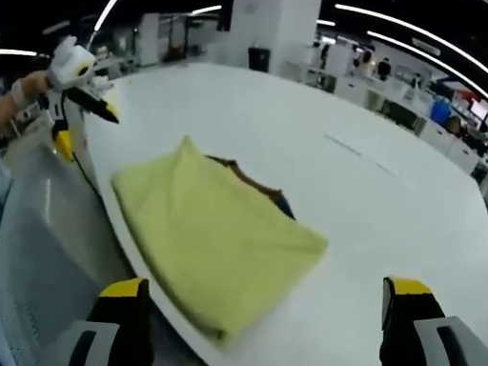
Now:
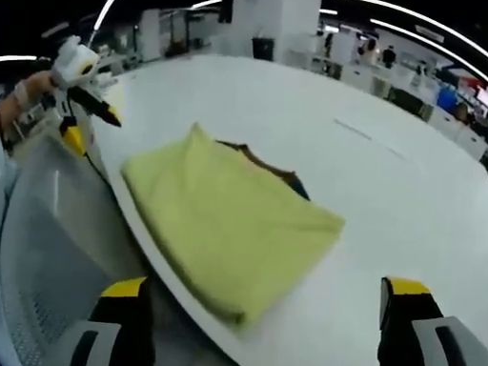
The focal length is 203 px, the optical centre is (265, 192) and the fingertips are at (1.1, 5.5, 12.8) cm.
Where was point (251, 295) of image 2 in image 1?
[234, 311]
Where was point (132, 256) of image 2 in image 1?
[121, 267]
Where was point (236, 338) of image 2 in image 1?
[218, 352]
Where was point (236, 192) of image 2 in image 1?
[223, 209]
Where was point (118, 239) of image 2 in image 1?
[107, 249]
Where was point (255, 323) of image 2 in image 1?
[237, 339]
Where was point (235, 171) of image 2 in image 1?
[223, 187]
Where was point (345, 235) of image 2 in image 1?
[329, 255]
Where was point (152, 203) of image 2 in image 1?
[141, 217]
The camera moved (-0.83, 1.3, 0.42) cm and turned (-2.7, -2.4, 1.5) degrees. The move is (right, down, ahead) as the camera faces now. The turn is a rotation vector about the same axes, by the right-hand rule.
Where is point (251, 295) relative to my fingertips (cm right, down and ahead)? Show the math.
Same point in image 1: (234, 311)
Lens distortion: too large to triangulate
Estimated depth ≈ 20.0 cm
Right of the camera ≈ -1.5 cm
Down from the camera ≈ 11.3 cm
From the fingertips = (right, down, depth) − fingertips = (-1.5, 11.3, 20.0) − (1.1, 5.5, 12.8) = (-2.6, 5.8, 7.2) cm
Between the fingers? no
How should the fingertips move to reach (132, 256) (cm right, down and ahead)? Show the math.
Same point in image 1: (121, 267)
Lens distortion: too large to triangulate
Estimated depth ≈ 22.2 cm
Right of the camera ≈ -17.9 cm
Down from the camera ≈ 8.7 cm
From the fingertips = (right, down, depth) − fingertips = (-17.9, 8.7, 22.2) − (1.1, 5.5, 12.8) = (-19.0, 3.2, 9.4) cm
Between the fingers? no
